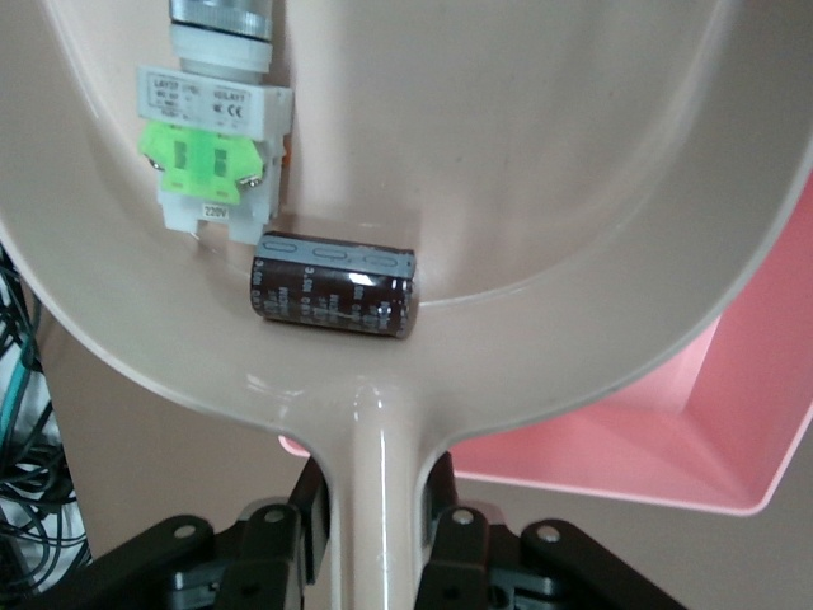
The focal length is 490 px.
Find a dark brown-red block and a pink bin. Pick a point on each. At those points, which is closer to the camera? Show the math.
Dark brown-red block: at (333, 284), depth ≈ 16.9 cm
Pink bin: at (661, 431), depth ≈ 38.6 cm
Depths: 16.9 < 38.6
Answer: dark brown-red block
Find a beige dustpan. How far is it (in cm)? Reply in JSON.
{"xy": [534, 151], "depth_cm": 17.3}
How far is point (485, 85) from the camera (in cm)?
16.6
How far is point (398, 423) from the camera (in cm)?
14.9
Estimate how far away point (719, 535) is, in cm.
45.0
